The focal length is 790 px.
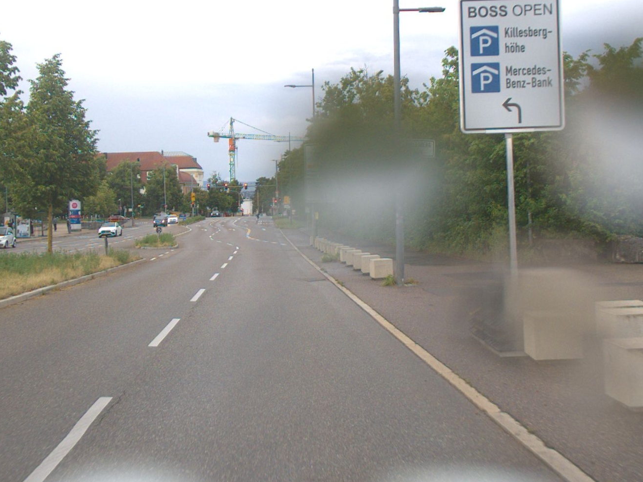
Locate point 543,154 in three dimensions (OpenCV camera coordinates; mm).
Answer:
(6501, -2414, 23631)

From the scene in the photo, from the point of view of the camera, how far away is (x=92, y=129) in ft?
94.0

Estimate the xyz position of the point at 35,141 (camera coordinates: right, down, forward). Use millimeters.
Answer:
(-8297, -2738, 22542)

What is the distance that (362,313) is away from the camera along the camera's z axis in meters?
13.7

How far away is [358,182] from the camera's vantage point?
1832 inches

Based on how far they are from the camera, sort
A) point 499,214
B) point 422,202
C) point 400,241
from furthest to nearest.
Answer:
point 400,241 → point 422,202 → point 499,214

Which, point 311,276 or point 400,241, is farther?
point 400,241

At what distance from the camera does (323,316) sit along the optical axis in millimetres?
13402

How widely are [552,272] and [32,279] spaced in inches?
499

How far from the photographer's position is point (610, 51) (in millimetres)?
26748

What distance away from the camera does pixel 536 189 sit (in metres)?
24.6

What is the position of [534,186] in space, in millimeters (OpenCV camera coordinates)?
(6455, -1582, 24418)

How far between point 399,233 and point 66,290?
78.8 feet

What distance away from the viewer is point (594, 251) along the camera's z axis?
22.8m

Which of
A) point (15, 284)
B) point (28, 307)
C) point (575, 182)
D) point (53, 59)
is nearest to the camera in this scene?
point (28, 307)

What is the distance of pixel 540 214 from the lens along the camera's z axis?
2391 cm

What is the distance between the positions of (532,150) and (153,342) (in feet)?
58.8

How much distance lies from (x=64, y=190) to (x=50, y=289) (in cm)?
1248

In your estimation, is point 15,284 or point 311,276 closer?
point 15,284

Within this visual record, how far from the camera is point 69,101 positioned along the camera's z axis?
93.3 ft

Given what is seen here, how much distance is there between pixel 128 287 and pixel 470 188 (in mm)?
13798

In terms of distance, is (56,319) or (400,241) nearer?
(56,319)

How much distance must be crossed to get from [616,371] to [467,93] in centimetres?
420
